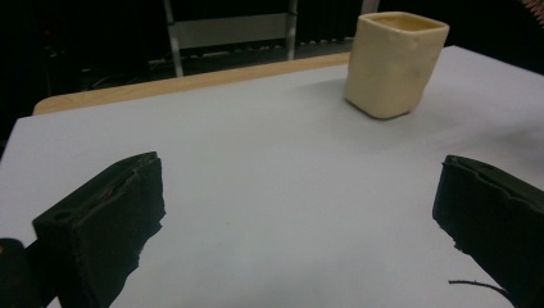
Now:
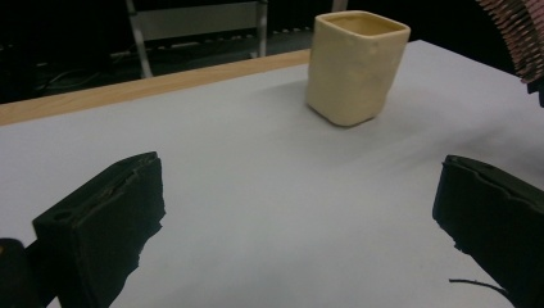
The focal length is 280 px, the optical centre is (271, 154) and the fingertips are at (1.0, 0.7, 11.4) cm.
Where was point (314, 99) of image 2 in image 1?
[353, 93]
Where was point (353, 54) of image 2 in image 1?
[394, 49]
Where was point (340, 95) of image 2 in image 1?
[380, 88]
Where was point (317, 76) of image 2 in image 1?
[357, 71]
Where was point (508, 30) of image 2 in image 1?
out of view
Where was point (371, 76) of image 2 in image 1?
[410, 70]
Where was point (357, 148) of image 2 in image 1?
[394, 138]
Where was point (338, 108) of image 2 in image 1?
[376, 101]
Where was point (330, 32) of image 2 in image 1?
[372, 29]
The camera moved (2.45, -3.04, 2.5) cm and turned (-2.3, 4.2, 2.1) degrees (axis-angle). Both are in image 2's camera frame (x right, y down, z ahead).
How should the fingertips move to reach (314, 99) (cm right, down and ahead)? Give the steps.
Same point in image 1: (353, 93)
Lens distortion: small
Corrected for the turn = (353, 93) rotated by (2.3, -4.2, -2.1) degrees = (329, 80)
Disparity in y = 80 - 99 = -19 px
Pixels from centre = 80 - 154 = -74 px
Depth = (focal length * move down - pixels from centre * move ahead) / disparity = (280 * (-3.04) - (-74) * 2.5) / (-19) = (-851.2 - (-185)) / (-19) = -666.2 / (-19) = 35.1 cm
Right of the camera = (x - centre x) * depth / focal length = (314 - 271) * 35.1 / 280 = 5.4 cm
Down from the camera = (y - centre y) * depth / focal length = (99 - 154) * 35.1 / 280 = -6.9 cm
From the fingertips = (right, down, depth) - fingertips = (5.4, -6.9, 35.1) - (1.0, 0.7, 11.4) = (4.4, -7.6, 23.7) cm
Between the fingers? no
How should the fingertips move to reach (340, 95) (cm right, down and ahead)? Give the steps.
Same point in image 1: (380, 88)
Lens distortion: small
Corrected for the turn = (380, 88) rotated by (2.3, -4.2, -2.1) degrees = (355, 74)
Disparity in y = 74 - 95 = -21 px
Pixels from centre = 74 - 154 = -80 px
Depth = (focal length * move down - pixels from centre * move ahead) / disparity = (280 * (-3.04) - (-80) * 2.5) / (-21) = (-851.2 - (-200)) / (-21) = -651.2 / (-21) = 31.0 cm
Right of the camera = (x - centre x) * depth / focal length = (340 - 271) * 31.0 / 280 = 7.6 cm
Down from the camera = (y - centre y) * depth / focal length = (95 - 154) * 31.0 / 280 = -6.5 cm
From the fingertips = (right, down, depth) - fingertips = (7.6, -6.5, 31.0) - (1.0, 0.7, 11.4) = (6.6, -7.2, 19.6) cm
Between the fingers? no
